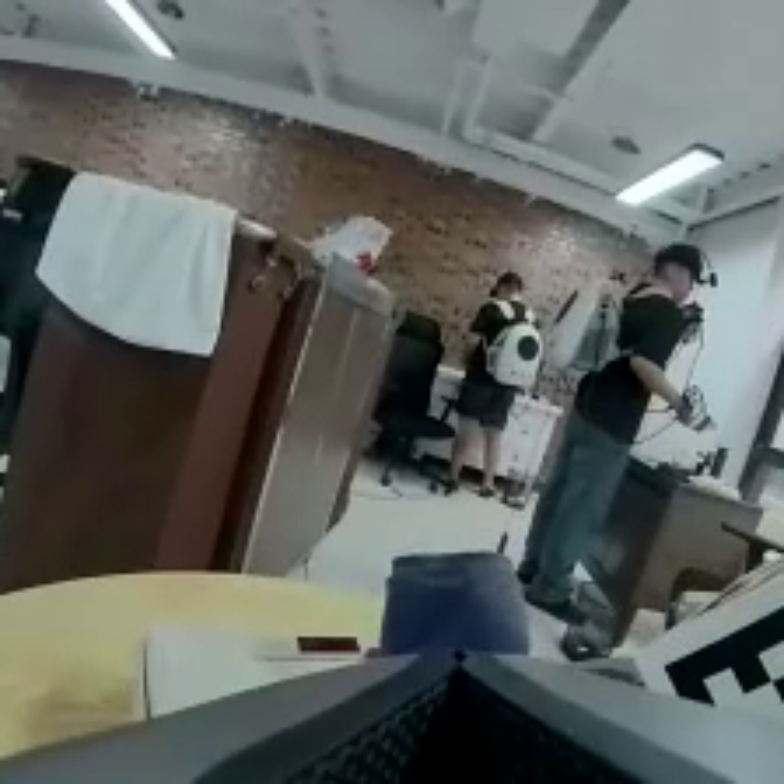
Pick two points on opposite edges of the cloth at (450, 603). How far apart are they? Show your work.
True size ≈ 6.7 cm
Opposite edges: (386, 603), (526, 603)
Size in the image = 526 - 386 = 140 px
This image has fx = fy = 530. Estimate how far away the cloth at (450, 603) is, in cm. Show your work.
Distance = focal length × true size / size in the image = 530 × 6.7 / 140 = 25.4 cm
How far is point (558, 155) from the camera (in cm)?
388.5
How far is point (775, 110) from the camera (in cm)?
257.6
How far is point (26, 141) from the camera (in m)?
3.641
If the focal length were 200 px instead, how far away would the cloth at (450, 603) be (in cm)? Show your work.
Distance = focal length × true size / size in the image = 200 × 6.7 / 140 = 9.6 cm
